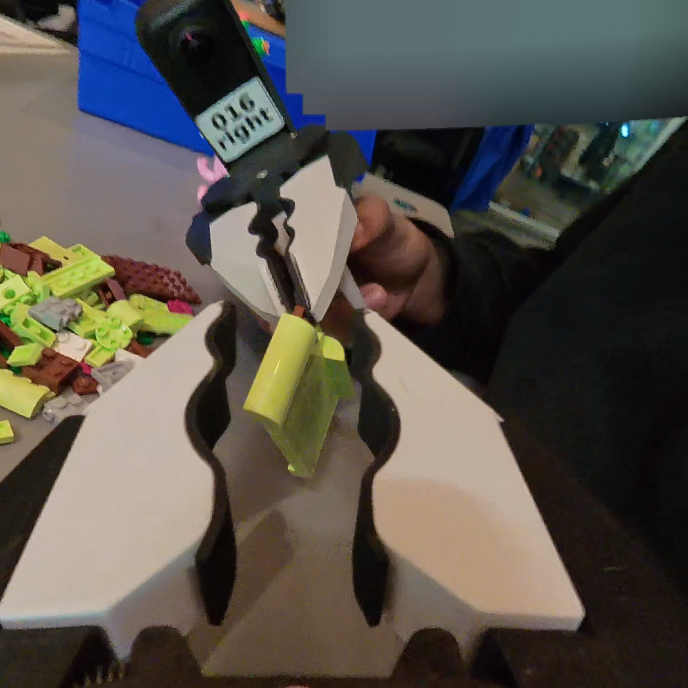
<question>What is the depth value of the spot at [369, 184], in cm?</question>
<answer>roughly 68.3 centimetres</answer>
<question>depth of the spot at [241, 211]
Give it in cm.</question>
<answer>roughly 23.8 centimetres</answer>
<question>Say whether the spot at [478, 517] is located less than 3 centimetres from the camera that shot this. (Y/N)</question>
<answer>N</answer>
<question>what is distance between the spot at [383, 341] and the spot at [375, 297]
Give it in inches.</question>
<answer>roughly 5.8 inches</answer>
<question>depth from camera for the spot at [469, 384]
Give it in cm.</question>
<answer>roughly 37.0 centimetres</answer>
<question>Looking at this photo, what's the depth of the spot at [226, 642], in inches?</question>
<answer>roughly 6.4 inches</answer>
